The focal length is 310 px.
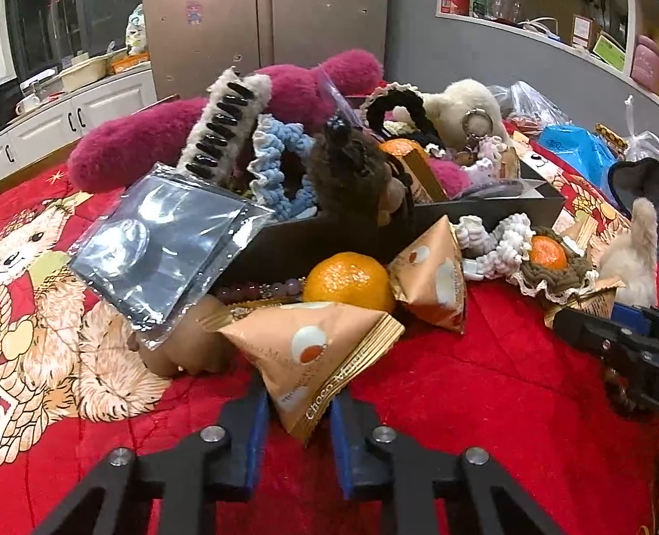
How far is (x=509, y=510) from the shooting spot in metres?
0.046

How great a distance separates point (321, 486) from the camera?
0.298 feet

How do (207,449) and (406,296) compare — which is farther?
(406,296)

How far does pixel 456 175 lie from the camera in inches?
7.36

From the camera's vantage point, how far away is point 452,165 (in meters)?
0.193

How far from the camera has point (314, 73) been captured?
0.172 meters

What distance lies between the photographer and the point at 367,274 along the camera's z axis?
0.120m

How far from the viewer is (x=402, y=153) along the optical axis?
6.66 inches

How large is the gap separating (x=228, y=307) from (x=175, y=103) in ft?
0.420

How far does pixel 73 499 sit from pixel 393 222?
15.2cm

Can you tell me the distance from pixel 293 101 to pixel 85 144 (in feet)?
0.411

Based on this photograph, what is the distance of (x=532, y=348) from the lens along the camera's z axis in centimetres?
13.8

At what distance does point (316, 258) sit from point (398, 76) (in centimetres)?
127.6

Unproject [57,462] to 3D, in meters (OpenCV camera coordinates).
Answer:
(-0.119, 0.085, 0.074)

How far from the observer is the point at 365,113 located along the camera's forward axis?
0.216 metres

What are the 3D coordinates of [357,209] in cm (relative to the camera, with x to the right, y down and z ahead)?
(1.1, -2.3, 11.9)

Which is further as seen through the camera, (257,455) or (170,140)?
(170,140)

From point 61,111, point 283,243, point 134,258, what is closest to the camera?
point 134,258

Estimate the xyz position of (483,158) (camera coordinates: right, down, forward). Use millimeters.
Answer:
(113, -81, 194)

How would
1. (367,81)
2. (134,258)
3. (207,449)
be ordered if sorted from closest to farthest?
(207,449), (134,258), (367,81)

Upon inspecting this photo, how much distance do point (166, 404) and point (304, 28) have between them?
1.210 m

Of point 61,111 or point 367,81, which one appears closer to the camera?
point 367,81

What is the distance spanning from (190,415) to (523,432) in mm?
148
